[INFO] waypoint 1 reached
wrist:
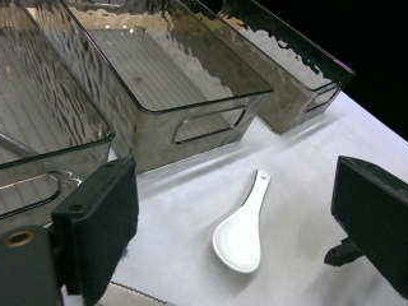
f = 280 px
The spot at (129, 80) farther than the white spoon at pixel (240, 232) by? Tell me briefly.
Depth difference is 9.7 cm.
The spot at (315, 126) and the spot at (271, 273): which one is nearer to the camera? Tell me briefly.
The spot at (271, 273) is in front.
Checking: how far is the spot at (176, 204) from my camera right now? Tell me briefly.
Roughly 24.4 cm.
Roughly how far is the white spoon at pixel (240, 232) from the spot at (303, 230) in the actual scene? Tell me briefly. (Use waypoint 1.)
Straight line: 7.6 cm.
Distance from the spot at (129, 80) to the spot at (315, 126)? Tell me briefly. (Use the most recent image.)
They're about 27.8 cm apart.
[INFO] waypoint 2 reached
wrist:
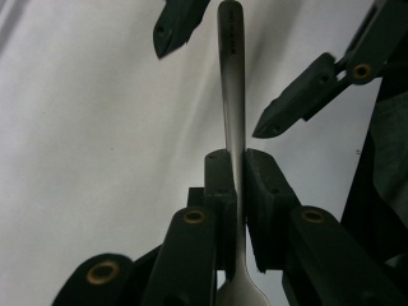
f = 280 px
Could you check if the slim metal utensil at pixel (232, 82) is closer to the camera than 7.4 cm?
no
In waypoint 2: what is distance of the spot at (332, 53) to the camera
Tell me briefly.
About 17.5 cm from the camera.
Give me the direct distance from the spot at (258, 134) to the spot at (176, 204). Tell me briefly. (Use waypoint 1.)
Around 16.1 cm, point to point.
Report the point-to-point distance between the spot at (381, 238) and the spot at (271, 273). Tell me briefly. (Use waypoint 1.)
The distance is about 17.0 cm.
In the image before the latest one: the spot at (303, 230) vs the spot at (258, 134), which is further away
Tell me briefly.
The spot at (258, 134) is the more distant one.
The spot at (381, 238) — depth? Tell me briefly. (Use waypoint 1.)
7.7 cm or so.
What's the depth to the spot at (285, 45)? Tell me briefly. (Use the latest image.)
17.5 cm, roughly.
